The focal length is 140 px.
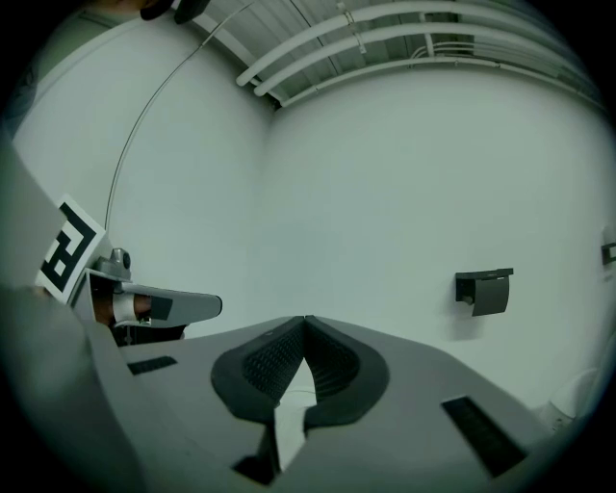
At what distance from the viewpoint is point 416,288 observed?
42.9 centimetres

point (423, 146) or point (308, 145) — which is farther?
point (308, 145)

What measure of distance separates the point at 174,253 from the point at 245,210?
0.519m

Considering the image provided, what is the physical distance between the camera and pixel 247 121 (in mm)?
936

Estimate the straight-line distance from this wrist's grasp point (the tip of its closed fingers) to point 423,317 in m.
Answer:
0.535

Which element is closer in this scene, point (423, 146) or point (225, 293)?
point (423, 146)

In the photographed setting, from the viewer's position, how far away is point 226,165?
2.609ft

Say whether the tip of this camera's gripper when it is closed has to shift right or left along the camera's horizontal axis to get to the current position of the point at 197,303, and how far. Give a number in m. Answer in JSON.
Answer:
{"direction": "left", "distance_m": 0.081}

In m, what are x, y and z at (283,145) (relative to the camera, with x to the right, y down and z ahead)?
(-0.188, -0.749, 0.973)

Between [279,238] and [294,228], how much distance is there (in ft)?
0.343

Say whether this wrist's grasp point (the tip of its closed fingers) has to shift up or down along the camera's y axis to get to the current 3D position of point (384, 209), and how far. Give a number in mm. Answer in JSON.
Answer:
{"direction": "up", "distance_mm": 194}

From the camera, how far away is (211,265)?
0.693 meters

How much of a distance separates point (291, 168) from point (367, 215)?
592mm

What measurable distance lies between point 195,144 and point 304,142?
2.212 ft

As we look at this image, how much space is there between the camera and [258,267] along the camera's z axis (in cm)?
84.0

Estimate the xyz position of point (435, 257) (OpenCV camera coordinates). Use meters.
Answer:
(0.445, 0.046, 0.412)

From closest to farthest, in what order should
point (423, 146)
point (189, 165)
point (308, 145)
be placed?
1. point (423, 146)
2. point (189, 165)
3. point (308, 145)

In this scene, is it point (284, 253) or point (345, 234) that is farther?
point (284, 253)

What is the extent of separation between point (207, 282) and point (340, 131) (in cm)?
113.6

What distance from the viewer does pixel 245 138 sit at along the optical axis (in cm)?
92.8

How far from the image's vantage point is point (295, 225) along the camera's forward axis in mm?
755

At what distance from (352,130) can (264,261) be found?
3.014 feet

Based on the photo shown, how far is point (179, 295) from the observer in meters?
0.083

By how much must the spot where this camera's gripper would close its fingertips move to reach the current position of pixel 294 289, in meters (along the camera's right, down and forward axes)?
(-0.062, 0.164, 0.578)

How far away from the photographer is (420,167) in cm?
48.1

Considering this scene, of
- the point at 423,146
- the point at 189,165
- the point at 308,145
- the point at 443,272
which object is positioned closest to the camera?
the point at 443,272

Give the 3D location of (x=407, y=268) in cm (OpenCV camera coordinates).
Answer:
(35.5, 8.5, 45.8)
